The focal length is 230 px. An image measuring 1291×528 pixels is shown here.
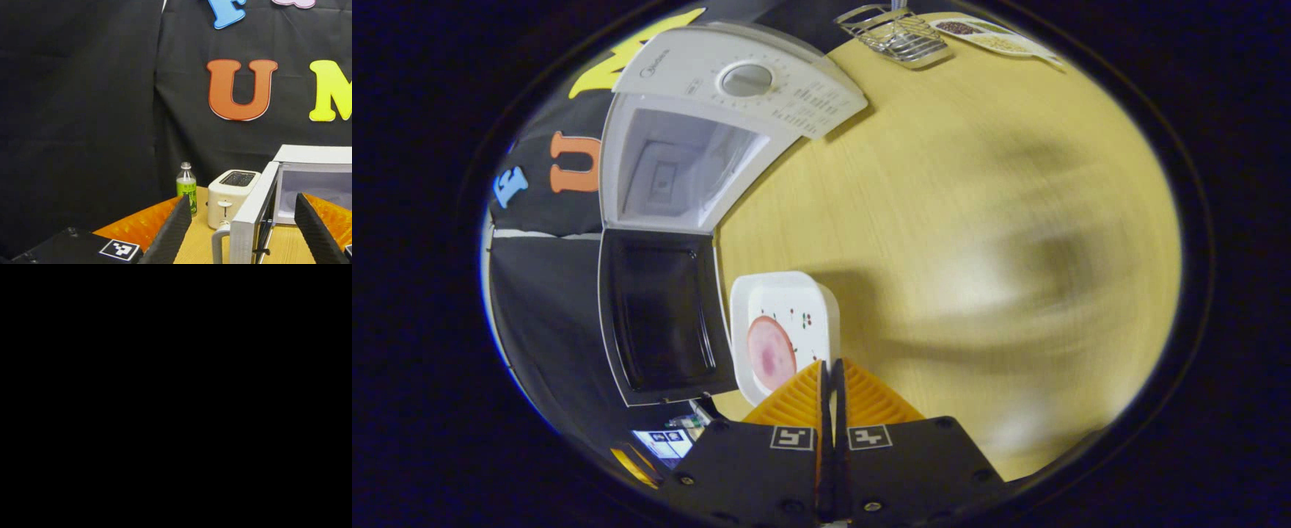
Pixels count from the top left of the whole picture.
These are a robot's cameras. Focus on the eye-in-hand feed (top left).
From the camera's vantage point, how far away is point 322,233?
86 mm

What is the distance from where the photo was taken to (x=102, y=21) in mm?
780

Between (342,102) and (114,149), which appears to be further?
(114,149)

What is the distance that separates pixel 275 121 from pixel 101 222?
35.29 inches

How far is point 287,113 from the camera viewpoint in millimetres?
765

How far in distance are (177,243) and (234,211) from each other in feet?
1.43

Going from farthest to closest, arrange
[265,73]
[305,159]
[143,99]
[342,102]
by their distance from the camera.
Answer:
[143,99] > [265,73] > [342,102] > [305,159]

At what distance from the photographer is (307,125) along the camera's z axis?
28.77 inches

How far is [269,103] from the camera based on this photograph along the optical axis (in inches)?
31.35

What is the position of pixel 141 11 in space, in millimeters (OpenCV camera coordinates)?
(-206, -606, 885)

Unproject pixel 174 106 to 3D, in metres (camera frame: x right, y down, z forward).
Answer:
(-0.009, -0.127, 0.983)

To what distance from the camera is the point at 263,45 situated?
0.80 metres

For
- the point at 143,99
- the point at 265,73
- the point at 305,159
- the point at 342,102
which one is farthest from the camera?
the point at 143,99

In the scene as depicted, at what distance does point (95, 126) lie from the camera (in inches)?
33.44

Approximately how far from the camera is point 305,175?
535mm

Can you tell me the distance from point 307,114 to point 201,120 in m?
0.44

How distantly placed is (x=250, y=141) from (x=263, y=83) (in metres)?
0.27

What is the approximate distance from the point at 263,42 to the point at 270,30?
6.8 centimetres

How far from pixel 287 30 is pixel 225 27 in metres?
0.28

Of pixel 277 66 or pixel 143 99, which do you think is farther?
pixel 143 99

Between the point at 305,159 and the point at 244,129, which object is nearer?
the point at 305,159

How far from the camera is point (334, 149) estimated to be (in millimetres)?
553

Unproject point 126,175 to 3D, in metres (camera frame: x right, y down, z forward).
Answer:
(-0.228, 0.216, 0.959)
